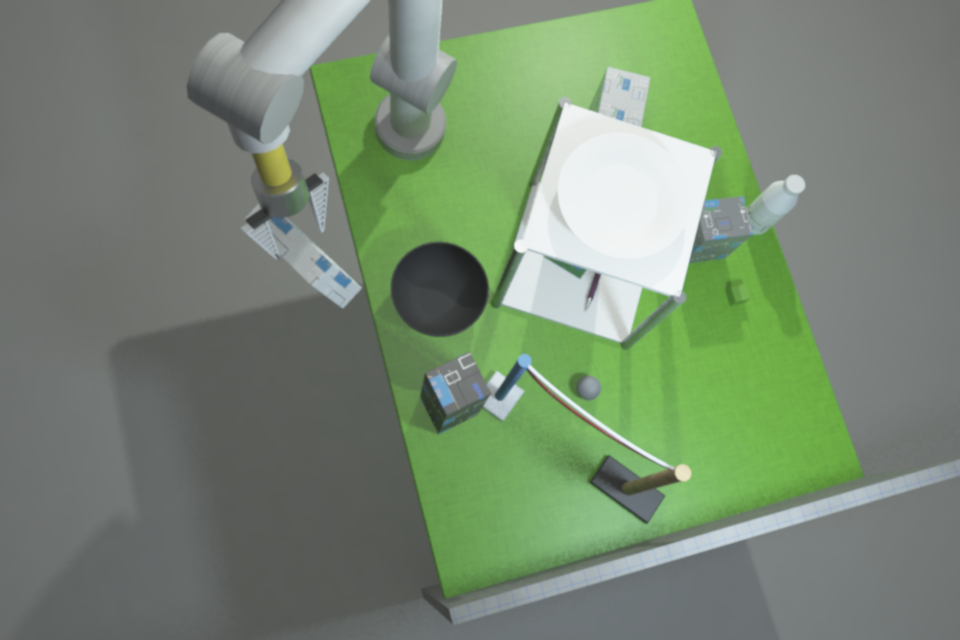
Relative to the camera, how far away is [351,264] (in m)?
2.129

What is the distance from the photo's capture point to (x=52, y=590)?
188.9 centimetres

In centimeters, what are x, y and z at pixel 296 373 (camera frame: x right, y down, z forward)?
(-40.9, 11.9, 205.3)

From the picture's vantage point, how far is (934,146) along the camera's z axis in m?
2.367

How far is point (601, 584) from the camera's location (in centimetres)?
200.4

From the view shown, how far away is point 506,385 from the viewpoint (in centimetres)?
131.9

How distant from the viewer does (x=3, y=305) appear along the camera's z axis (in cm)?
202.5

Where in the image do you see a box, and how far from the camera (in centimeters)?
(454,392), 124.8 centimeters

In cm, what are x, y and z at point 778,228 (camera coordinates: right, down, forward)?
(73.4, -22.5, 226.4)

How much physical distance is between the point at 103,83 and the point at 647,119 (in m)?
1.332

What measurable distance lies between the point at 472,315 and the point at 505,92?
1.351 ft

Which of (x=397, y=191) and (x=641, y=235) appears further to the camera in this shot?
(x=397, y=191)

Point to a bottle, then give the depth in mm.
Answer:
[774,203], 1457 mm

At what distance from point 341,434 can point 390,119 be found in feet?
2.624

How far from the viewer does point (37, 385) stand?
78.31 inches

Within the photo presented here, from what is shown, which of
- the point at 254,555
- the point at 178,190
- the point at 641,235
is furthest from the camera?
the point at 178,190

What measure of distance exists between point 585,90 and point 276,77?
72.5 centimetres

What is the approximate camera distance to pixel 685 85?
1.628 meters

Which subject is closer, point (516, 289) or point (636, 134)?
point (636, 134)
